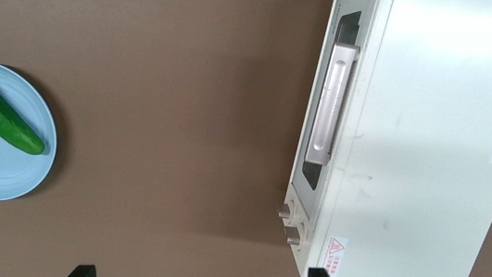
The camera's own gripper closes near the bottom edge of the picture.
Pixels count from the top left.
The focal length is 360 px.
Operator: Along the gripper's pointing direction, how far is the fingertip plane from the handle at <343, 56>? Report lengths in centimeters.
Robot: 23.6 cm from the fingertips.
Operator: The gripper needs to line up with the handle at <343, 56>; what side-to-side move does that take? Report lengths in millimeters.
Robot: 126 mm right, more or less.
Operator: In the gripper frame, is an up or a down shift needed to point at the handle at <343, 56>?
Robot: Move up.
